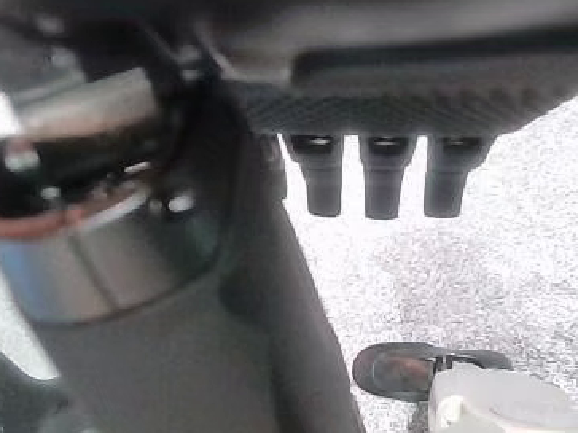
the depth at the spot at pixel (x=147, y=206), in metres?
It's 0.053 m away.
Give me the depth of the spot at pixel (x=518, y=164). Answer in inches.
Roughly 23.0 in from the viewpoint.
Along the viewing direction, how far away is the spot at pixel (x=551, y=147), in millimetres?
The spot at pixel (x=551, y=147) sits about 576 mm away.
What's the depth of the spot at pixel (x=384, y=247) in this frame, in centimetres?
Roughly 61.3 cm.
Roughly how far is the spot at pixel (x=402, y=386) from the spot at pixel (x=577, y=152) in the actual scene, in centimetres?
Approximately 36.1 cm.
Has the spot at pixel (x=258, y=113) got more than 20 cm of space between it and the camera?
no
